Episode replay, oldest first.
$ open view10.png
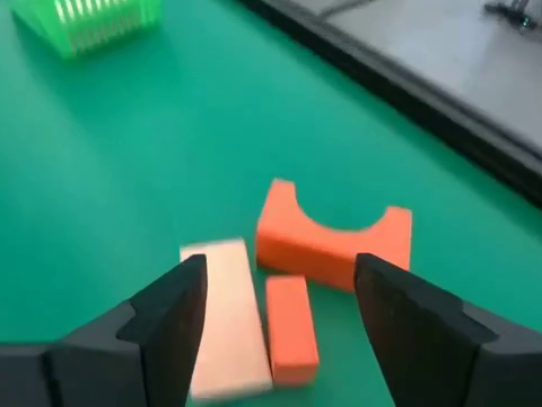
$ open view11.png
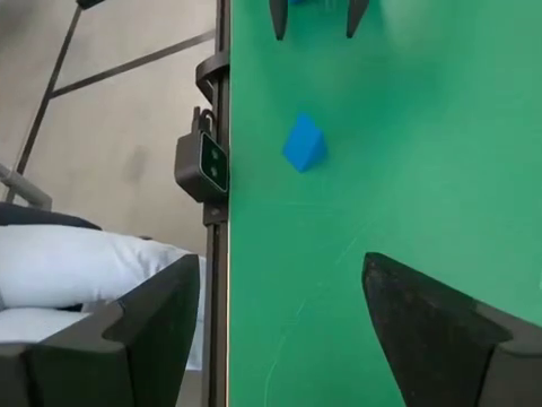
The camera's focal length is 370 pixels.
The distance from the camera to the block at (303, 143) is 30.8 centimetres.
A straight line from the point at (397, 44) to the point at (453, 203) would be 16.1 centimetres long.
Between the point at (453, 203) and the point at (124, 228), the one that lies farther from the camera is the point at (124, 228).
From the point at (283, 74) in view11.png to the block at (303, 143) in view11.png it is 9.6 centimetres.
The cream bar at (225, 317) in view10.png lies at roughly 14.2 centimetres from the camera.
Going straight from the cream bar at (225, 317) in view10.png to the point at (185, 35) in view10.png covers 24.4 centimetres.
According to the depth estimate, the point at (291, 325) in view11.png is 25.6 centimetres from the camera.
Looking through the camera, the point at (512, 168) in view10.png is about 20.2 centimetres away.
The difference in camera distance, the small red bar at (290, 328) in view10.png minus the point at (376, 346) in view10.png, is 3.6 centimetres.
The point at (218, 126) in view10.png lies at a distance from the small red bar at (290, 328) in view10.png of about 14.2 centimetres.
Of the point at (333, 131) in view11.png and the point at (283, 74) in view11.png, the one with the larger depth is the point at (283, 74) in view11.png.
